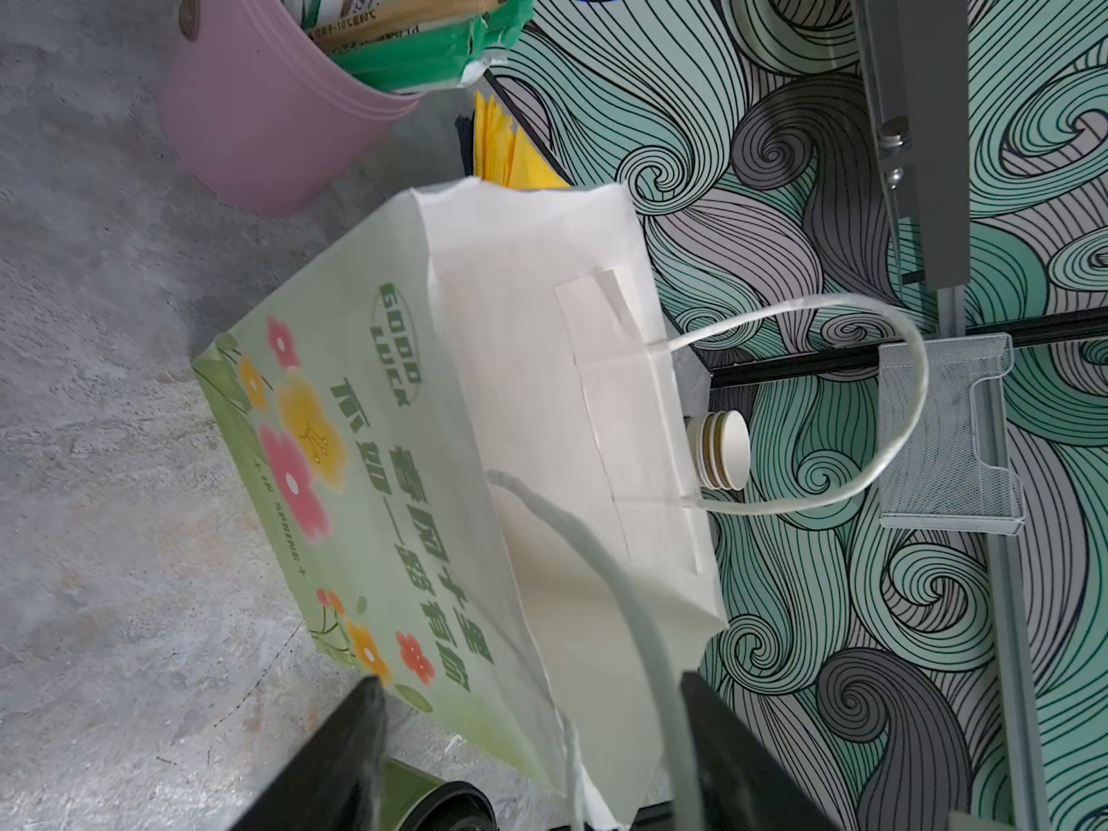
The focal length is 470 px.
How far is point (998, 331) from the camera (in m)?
0.736
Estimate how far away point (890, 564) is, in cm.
73.2
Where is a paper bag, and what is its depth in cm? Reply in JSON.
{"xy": [447, 353], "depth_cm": 12.4}
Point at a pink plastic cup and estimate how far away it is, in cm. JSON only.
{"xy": [272, 119], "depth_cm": 25.3}
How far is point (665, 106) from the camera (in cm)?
56.1
